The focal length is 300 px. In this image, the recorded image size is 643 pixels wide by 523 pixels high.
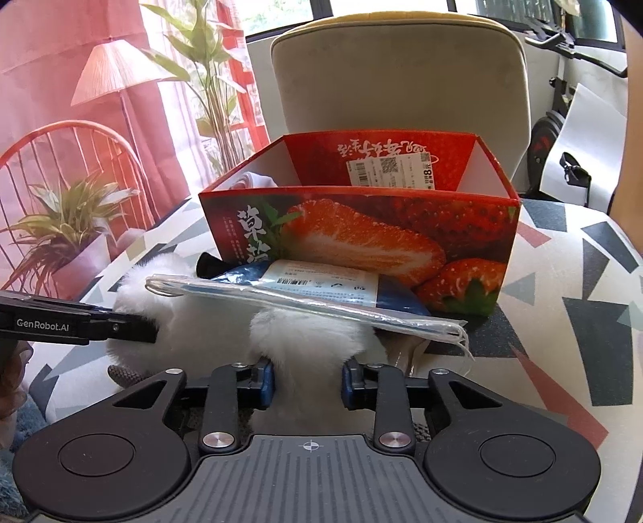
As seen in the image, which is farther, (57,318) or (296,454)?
(57,318)

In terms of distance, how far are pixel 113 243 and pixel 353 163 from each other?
19.52 inches

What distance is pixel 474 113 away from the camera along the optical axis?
368 mm

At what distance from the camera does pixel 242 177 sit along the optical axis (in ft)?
1.080

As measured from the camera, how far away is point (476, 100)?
1.139 feet

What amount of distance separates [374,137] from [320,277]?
0.278m

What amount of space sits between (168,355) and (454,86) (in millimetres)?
486

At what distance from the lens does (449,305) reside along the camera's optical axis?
0.277 meters

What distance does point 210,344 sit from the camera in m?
0.153

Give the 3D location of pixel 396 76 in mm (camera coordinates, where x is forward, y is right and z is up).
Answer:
(355, 130, 303)

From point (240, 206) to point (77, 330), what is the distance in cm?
19.5

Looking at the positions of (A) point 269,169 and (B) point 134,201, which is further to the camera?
(B) point 134,201

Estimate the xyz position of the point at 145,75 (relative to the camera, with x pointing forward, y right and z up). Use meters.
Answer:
(0.479, -0.363, 0.460)

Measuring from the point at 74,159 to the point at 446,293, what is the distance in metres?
0.632

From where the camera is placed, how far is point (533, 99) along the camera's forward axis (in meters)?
1.066

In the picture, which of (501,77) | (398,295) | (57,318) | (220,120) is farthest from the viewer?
(220,120)

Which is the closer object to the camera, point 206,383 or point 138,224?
point 206,383

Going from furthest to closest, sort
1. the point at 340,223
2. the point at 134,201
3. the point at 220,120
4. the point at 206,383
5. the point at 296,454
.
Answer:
the point at 220,120 > the point at 134,201 > the point at 340,223 > the point at 206,383 > the point at 296,454

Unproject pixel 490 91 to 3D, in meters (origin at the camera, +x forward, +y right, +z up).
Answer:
(0.329, 0.280, 0.291)

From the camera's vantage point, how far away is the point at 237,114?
789 millimetres

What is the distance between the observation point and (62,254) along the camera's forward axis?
417mm

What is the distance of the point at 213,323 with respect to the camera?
151mm

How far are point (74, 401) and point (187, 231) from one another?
37.5cm
